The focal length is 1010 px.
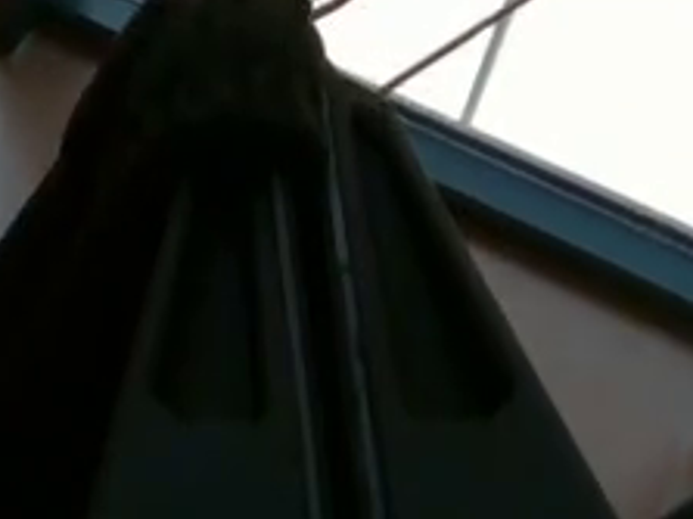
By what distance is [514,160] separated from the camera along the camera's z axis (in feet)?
5.057

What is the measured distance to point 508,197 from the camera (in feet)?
5.036

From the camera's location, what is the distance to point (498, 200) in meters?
1.533

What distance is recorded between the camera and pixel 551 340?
1460 mm

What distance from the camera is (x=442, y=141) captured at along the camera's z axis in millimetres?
1565

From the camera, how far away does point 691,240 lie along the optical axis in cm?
152.4
